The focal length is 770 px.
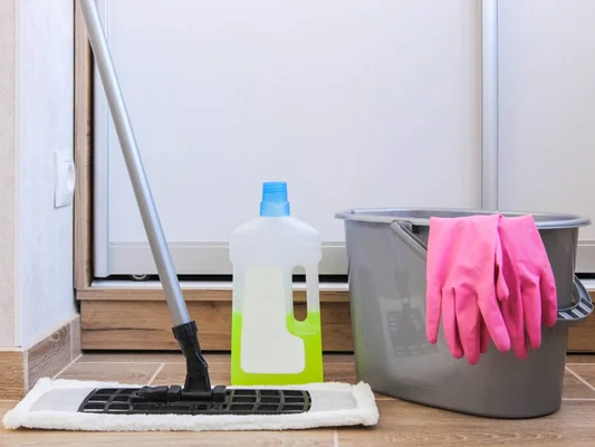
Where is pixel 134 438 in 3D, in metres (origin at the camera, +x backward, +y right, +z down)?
(-0.92, -0.20, 0.26)

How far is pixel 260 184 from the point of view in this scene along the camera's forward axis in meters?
1.36

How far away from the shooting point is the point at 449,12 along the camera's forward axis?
1.35 meters

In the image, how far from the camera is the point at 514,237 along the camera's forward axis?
0.92m

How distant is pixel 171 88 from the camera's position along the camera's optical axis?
1.36m

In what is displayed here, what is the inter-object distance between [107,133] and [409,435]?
75 cm

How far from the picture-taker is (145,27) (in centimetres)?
135

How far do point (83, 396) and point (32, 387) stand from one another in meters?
0.11

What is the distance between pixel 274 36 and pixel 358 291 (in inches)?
19.6

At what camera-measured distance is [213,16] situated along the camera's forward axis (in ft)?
4.43

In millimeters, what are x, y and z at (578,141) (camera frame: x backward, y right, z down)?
(-1356, 492, -143)

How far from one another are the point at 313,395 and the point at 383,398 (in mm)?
119

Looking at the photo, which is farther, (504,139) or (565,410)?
(504,139)

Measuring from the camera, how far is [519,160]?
4.46ft

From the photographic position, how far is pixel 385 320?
108 centimetres

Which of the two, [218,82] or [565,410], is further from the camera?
[218,82]

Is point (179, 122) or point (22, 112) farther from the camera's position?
point (179, 122)

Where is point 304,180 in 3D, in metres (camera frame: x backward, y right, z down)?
(-1.36, 0.01, -0.08)

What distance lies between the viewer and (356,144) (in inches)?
53.6

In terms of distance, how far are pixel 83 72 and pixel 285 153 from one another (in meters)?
0.37

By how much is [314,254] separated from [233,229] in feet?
0.51
